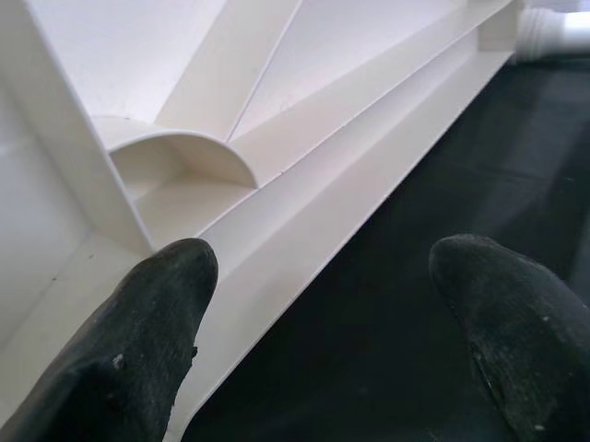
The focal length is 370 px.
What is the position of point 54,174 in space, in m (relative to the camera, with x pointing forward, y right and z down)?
(0.094, -0.061, -0.010)

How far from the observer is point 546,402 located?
6.2 cm

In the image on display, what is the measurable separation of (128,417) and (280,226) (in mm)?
115

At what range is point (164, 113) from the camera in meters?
0.128

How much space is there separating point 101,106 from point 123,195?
0.044m

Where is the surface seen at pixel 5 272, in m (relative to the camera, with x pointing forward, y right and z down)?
(0.098, -0.077, 0.015)

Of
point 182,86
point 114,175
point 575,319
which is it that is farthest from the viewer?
point 182,86

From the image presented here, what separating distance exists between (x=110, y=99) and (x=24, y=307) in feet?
0.218

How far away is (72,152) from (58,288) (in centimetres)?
4.3

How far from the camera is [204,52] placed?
5.24 inches

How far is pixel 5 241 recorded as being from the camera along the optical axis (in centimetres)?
9.6

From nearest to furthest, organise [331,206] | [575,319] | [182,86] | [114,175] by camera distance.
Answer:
[575,319] < [114,175] < [182,86] < [331,206]

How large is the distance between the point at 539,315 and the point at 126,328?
0.070 m

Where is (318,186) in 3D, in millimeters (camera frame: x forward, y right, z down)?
(185, 12, -14)

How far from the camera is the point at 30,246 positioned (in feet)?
0.323

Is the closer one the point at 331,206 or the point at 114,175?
the point at 114,175

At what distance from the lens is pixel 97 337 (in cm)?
5.7

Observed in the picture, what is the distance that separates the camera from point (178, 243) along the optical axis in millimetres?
88

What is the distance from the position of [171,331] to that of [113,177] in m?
0.039

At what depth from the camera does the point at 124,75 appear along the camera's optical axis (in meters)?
0.120

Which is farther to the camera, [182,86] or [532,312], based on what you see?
[182,86]

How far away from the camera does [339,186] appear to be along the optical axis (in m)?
0.193
